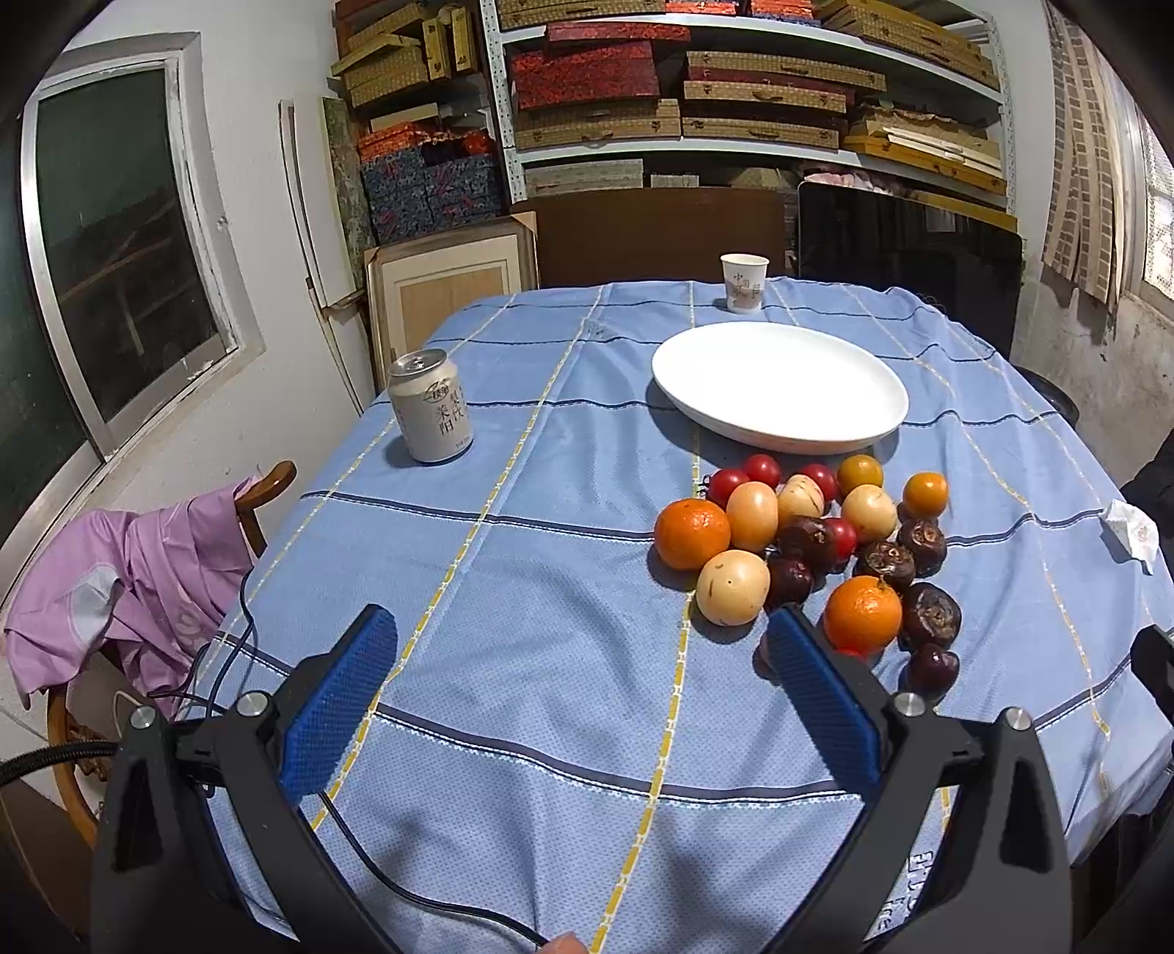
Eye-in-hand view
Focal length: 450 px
Counting pixel columns from the left edge, does the orange at pixel (690,534) sit in a higher-numbered column than the can at pixel (425,392)?
yes
Turning the picture a quarter turn clockwise, is the orange at pixel (690,534) then above or below the can at pixel (425,392)?
below
